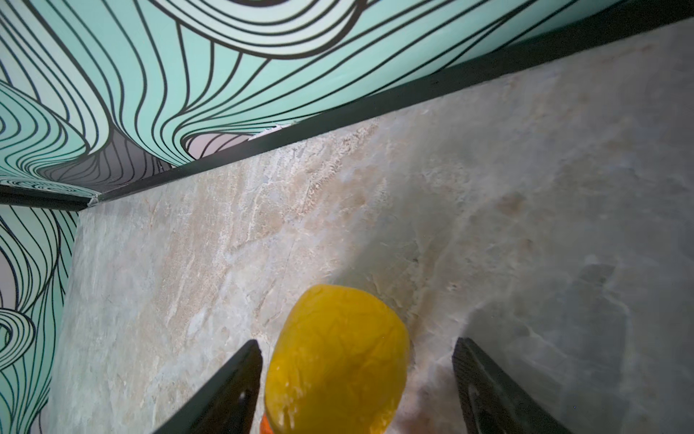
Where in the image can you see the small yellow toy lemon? <338, 357>
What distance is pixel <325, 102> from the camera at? 6.8 in
